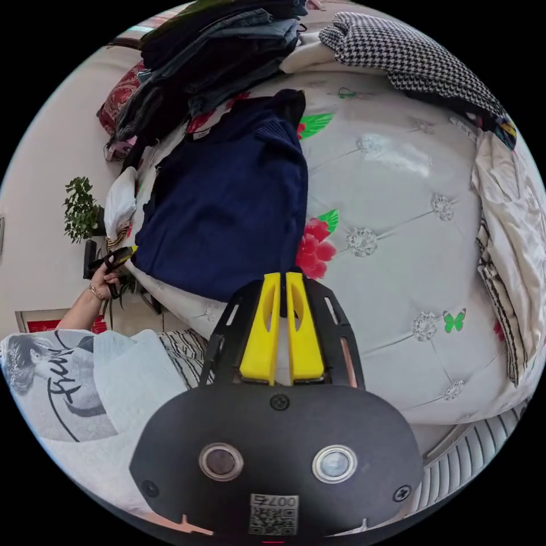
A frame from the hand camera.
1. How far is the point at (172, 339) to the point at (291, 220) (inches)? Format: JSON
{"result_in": 16.8}
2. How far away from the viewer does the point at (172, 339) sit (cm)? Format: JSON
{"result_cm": 37.2}
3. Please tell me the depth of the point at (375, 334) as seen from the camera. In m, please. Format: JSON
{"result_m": 0.156}
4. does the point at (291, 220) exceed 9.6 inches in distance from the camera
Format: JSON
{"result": false}
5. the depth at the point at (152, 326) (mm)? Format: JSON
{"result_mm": 1797}
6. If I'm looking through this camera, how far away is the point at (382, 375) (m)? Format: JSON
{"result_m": 0.148}
